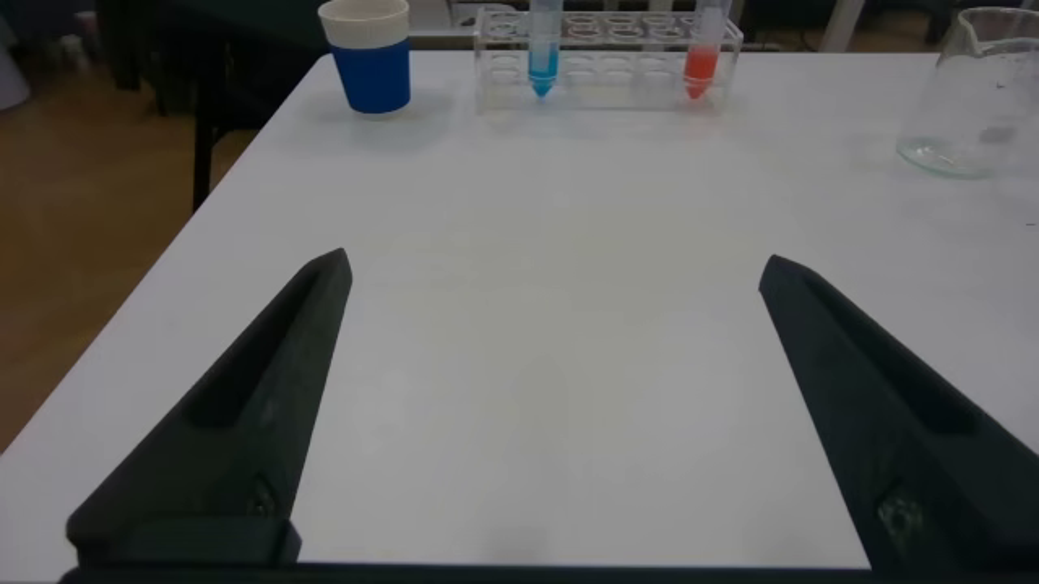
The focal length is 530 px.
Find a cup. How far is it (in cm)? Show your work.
Position in the image: (380, 42)
Edge pixels: (334, 57), (407, 55)
Size in the image = sqrt((407 - 334)^2 + (57 - 55)^2) = 73 px
Physical size ≈ 6.3 cm
Depth = focal length * physical size / size in the image = 530 * 6.3 / 73 = 45.7 cm
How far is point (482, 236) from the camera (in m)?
0.366
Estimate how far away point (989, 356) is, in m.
0.288
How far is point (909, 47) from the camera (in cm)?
264.9
